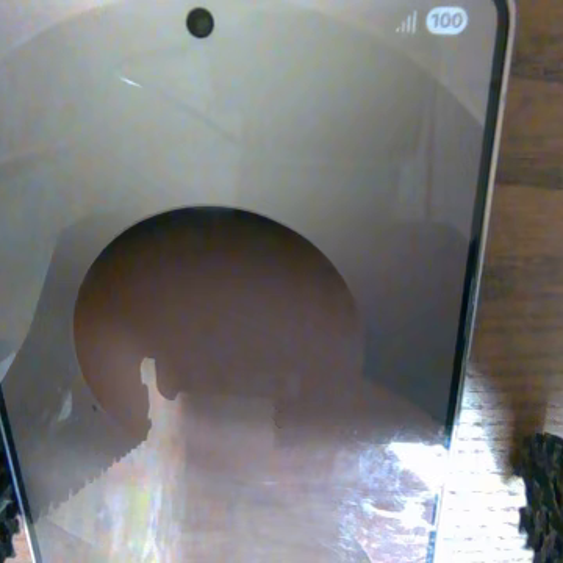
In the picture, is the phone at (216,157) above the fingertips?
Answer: yes
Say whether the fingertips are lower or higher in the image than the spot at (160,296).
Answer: lower
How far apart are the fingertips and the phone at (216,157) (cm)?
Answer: 5.8
